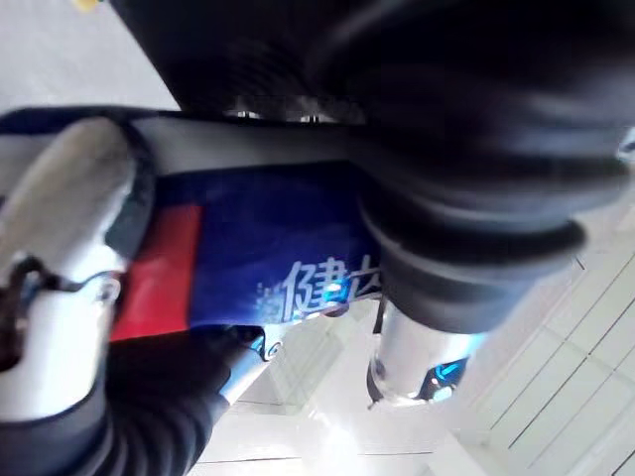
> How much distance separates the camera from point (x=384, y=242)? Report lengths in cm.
7.5 centimeters
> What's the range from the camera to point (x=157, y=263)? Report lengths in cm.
8.6 centimeters
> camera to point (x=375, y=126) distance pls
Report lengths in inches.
3.0 inches
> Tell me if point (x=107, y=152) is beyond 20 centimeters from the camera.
no
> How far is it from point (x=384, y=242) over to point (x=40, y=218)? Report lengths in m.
0.109 meters
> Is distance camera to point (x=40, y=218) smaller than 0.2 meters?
yes
